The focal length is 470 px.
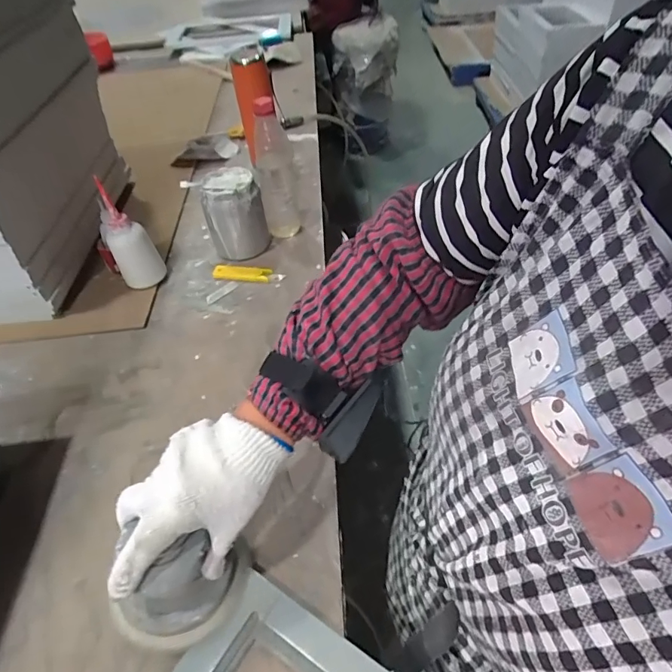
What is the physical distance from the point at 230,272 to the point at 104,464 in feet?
1.065

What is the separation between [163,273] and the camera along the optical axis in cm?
71.0

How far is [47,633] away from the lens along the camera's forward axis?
0.402 metres

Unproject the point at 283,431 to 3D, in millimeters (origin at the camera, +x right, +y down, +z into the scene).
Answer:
(-41, 74, 366)

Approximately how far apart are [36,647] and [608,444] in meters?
0.471

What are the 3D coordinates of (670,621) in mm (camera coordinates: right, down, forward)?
(124, 105, 173)

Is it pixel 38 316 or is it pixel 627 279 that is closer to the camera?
pixel 627 279

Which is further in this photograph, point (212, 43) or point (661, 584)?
point (212, 43)

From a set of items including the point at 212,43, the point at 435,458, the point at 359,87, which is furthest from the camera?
the point at 359,87

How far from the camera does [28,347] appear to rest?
63.0cm

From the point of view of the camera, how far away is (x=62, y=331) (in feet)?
2.122

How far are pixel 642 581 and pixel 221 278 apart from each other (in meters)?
0.628

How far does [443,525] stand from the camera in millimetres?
300

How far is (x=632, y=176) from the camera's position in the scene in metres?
0.205

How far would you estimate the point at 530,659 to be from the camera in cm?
22.2

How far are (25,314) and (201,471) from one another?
474 mm

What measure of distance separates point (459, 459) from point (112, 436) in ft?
1.362

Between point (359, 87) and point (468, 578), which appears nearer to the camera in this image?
point (468, 578)

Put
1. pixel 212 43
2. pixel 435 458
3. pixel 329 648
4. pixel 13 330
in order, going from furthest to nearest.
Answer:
1. pixel 212 43
2. pixel 13 330
3. pixel 329 648
4. pixel 435 458

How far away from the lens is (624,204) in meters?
0.205

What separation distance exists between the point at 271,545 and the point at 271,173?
1.661 feet

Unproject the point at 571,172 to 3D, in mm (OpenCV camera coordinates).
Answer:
(116, -80, 230)

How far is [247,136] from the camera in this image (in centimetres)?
97.9
